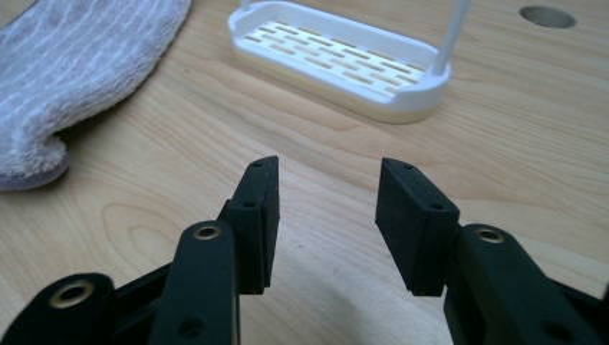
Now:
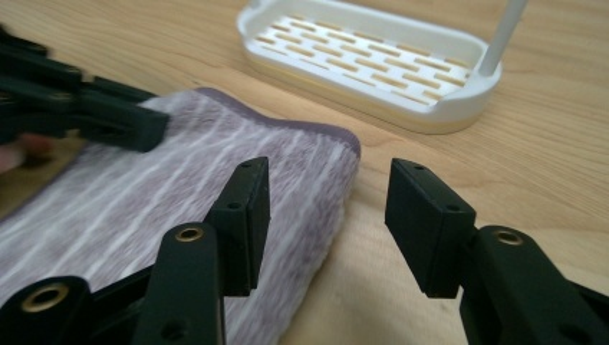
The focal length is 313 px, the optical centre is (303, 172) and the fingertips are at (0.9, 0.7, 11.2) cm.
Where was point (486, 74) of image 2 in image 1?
[437, 73]
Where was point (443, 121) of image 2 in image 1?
[401, 111]
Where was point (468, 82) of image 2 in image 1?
[423, 80]
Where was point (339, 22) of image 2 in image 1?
[319, 29]
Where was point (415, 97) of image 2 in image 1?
[380, 91]
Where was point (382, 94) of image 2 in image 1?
[351, 87]
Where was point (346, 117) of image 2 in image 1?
[319, 106]
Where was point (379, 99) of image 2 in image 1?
[348, 91]
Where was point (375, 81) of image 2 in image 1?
[346, 76]
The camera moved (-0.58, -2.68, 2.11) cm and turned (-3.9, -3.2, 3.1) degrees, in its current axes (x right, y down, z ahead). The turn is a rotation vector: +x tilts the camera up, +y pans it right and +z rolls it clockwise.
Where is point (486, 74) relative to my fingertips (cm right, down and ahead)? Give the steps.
In image 1: (437, 73)
Lens distortion: small
Corrected for the turn = (437, 73) rotated by (3.9, 3.2, -3.1) degrees = (455, 38)
Disparity in y = 38 - 74 = -36 px
Pixels from centre = 38 - 172 = -134 px
Depth = (focal length × move down - pixels from centre × move ahead) / disparity = (313 × (-2.68) - (-134) × 2.11) / (-36) = (-838.84 - (-282.74)) / (-36) = -556.1 / (-36) = 15.4 cm
Right of the camera = (x - centre x) × depth / focal length = (486 - 303) × 15.4 / 313 = 9.0 cm
Down from the camera = (y - centre y) × depth / focal length = (74 - 172) × 15.4 / 313 = -4.8 cm
Offset = (right, down, depth) - fingertips = (9.0, -4.8, 15.4) - (0.9, 0.7, 11.2) = (8.1, -5.5, 4.2) cm
Between the fingers? no
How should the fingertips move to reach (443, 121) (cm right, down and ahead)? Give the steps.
In image 1: (401, 111)
Lens distortion: small
Corrected for the turn = (401, 111) rotated by (3.9, 3.2, -3.1) degrees = (418, 81)
Disparity in y = 81 - 121 = -40 px
Pixels from centre = 81 - 172 = -91 px
Depth = (focal length × move down - pixels from centre × move ahead) / disparity = (313 × (-2.68) - (-91) × 2.11) / (-40) = (-838.84 - (-192.01)) / (-40) = -646.83 / (-40) = 16.2 cm
Right of the camera = (x - centre x) × depth / focal length = (443 - 303) × 16.2 / 313 = 7.2 cm
Down from the camera = (y - centre y) × depth / focal length = (121 - 172) × 16.2 / 313 = -2.6 cm
Offset = (right, down, depth) - fingertips = (7.2, -2.6, 16.2) - (0.9, 0.7, 11.2) = (6.3, -3.3, 5.0) cm
Between the fingers? no
